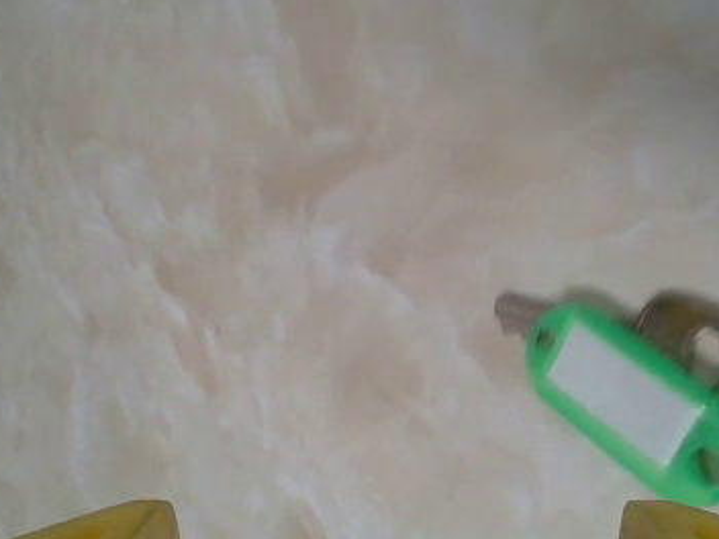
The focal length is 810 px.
Operator: How far does the camera sit from the surface at (511,460)? Measure in centimetres. A rough figure will do.
Robot: approx. 18 cm
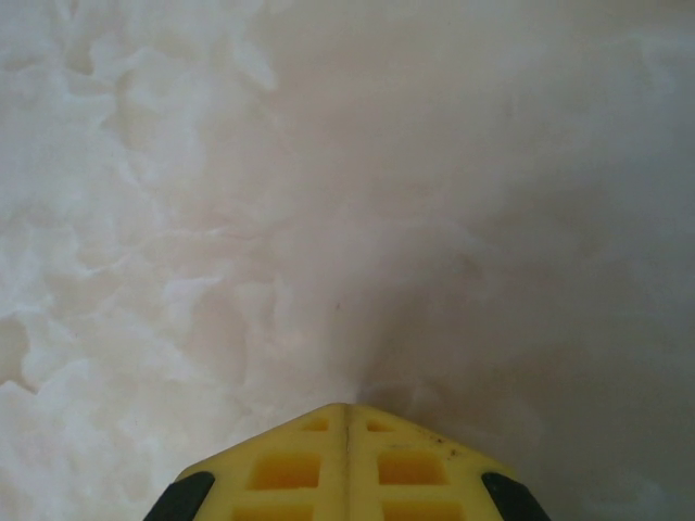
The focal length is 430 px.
Operator: How far does the camera sit from the surface at (217,465)? Measure in centimetres. A rough figure will do.
Robot: approx. 7 cm
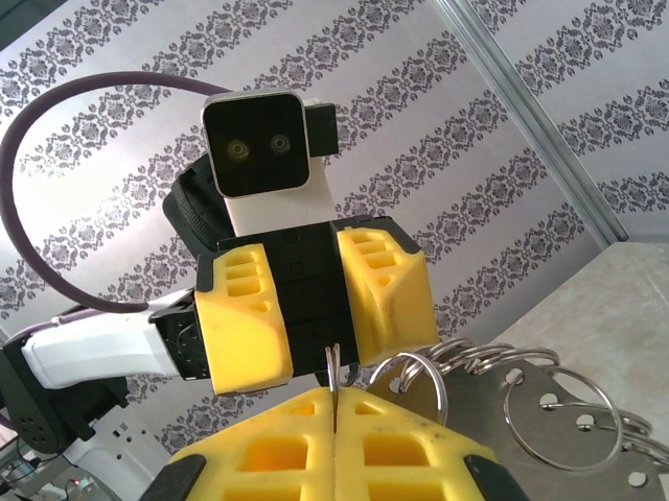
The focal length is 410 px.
Operator: How far does the camera sit from the surface at (289,21)? Measure in centimetres. A rough figure will do.
Robot: approx. 74 cm
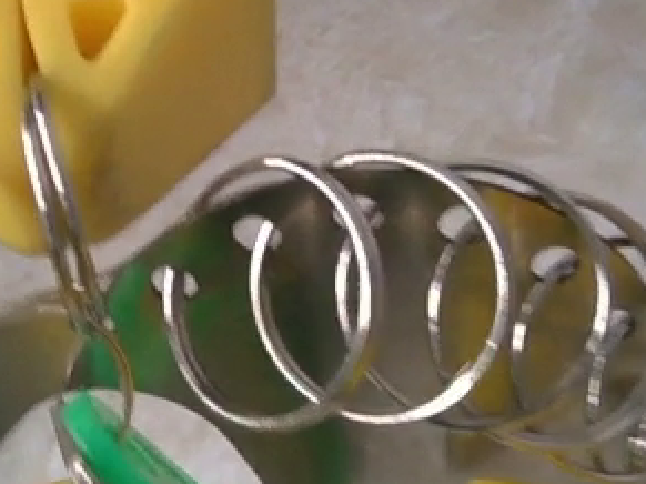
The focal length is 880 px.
Operator: How far does the camera sit from the surface at (271,72)? Measure in centimetres. A rough figure will do.
Robot: approx. 10 cm
